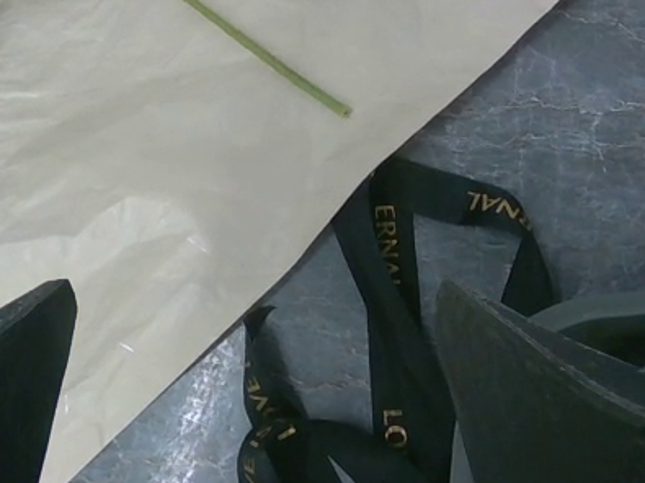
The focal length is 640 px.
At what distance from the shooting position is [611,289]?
30.0 cm

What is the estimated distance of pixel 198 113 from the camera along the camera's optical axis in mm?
350

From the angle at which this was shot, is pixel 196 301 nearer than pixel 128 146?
Yes

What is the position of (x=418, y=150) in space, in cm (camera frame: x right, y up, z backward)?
(4.8, 4.6, -32.8)

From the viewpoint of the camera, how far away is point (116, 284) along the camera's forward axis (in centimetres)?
33.1

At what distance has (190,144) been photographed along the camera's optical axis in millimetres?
345

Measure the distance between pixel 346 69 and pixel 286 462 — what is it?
201 millimetres

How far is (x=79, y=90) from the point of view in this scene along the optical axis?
1.197 feet

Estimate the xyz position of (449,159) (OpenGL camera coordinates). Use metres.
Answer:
(0.063, 0.041, -0.324)

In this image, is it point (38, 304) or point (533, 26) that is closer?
point (38, 304)

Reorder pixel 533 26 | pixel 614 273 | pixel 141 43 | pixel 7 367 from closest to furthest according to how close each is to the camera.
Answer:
pixel 7 367, pixel 614 273, pixel 533 26, pixel 141 43

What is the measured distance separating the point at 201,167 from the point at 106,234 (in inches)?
2.48

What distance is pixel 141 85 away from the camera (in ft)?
1.18

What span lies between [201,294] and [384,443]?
0.11m

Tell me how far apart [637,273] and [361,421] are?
14.1cm

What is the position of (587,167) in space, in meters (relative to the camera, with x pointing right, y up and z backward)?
(0.125, 0.036, -0.314)

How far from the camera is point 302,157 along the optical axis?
0.34 meters

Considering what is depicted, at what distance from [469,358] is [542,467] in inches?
1.31

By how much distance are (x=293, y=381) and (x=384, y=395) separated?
0.04m

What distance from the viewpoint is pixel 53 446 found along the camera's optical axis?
320 millimetres

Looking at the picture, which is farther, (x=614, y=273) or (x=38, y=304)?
(x=614, y=273)

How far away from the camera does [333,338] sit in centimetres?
31.3

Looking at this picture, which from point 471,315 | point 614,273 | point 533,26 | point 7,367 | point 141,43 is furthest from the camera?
point 141,43
